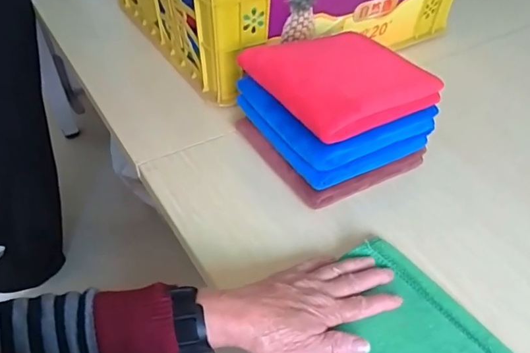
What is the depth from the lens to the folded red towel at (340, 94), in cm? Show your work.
Edge pixels: (237, 59), (443, 87)
Physical size across the line of sight ≈ 23.2 cm
Apparent size = √((443 − 237)² + (87 − 59)²) = 208 px
Focal length ≈ 470 px
Distance = focal length × physical size ÷ apparent size = 470 × 23.2 ÷ 208 = 52.4 cm
